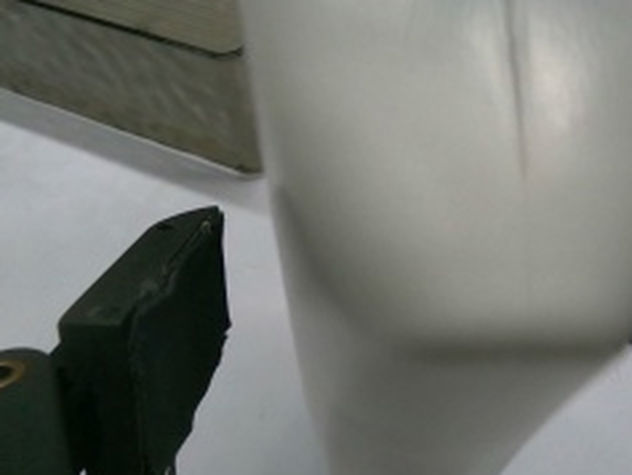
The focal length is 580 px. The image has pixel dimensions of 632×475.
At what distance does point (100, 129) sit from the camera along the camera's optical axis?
1.065ft

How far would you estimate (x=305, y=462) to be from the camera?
0.221 m

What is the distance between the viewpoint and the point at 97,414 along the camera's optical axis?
0.235 feet

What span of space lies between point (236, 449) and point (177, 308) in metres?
0.162

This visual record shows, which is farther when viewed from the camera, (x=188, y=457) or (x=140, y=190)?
(x=140, y=190)

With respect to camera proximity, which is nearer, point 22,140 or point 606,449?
point 606,449

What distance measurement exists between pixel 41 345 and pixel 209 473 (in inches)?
3.65

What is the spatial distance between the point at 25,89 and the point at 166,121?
0.102 meters

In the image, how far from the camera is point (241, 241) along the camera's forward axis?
0.909ft

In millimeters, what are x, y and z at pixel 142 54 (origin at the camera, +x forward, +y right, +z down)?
(255, -74, -79)

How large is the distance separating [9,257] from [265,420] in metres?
0.147

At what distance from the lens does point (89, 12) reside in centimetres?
38.6

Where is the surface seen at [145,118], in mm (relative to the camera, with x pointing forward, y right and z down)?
(300, -85, -60)

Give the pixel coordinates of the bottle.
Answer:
(468, 222)

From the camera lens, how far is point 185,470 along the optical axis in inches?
8.79

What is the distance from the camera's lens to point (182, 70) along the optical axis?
251mm

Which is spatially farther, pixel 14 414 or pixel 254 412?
pixel 254 412

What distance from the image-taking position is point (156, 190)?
29.8 cm
